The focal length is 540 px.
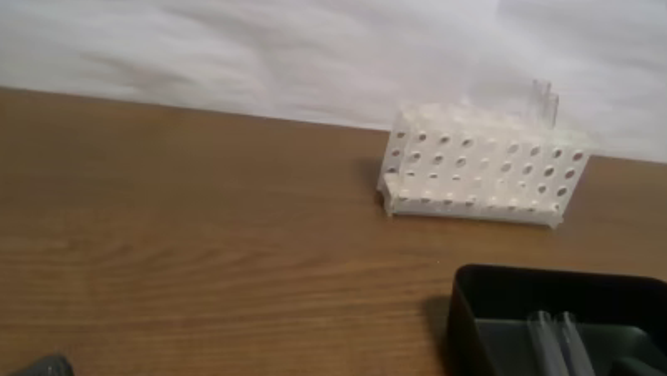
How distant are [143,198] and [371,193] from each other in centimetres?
21.1

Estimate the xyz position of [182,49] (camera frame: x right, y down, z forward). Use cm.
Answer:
(-16.3, -15.0, 58.3)

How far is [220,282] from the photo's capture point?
1.253 ft

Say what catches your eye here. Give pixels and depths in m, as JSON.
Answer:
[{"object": "stored tubes", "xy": [556, 368], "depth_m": 0.359}, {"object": "lone tube", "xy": [544, 100], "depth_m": 0.673}, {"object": "rack", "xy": [483, 168], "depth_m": 0.499}, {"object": "tray", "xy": [481, 356], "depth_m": 0.319}]

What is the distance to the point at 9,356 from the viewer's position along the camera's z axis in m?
0.298

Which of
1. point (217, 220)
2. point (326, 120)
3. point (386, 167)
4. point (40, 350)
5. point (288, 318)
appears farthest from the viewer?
point (326, 120)

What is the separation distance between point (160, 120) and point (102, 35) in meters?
0.104

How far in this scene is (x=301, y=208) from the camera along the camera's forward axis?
482mm

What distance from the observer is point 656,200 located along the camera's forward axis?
2.110ft

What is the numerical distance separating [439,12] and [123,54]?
1.139 feet

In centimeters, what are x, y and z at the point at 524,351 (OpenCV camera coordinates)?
(13.3, 11.4, 37.2)

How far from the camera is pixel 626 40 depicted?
2.128 feet

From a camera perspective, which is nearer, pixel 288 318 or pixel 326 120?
pixel 288 318

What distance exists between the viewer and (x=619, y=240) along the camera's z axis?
21.23 inches

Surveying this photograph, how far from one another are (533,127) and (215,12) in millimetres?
343

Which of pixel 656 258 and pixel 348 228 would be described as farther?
pixel 656 258

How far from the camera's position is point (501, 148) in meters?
0.491

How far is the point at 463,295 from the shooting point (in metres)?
0.345
